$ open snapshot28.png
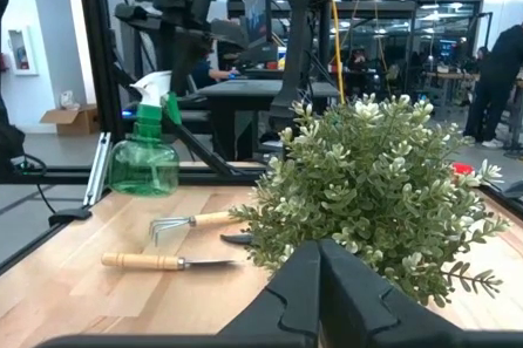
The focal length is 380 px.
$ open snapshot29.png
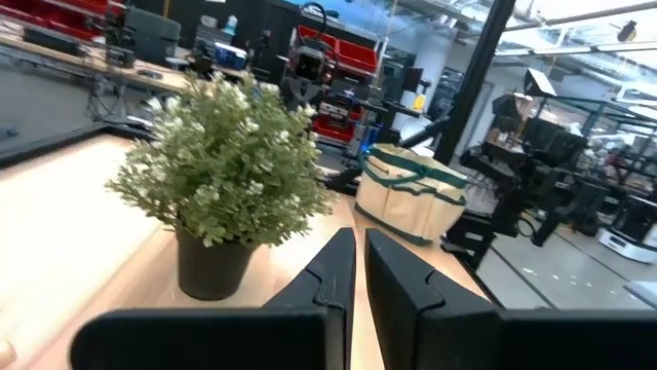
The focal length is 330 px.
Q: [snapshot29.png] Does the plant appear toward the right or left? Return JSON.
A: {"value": "left"}
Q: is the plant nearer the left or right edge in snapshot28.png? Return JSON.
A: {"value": "right"}
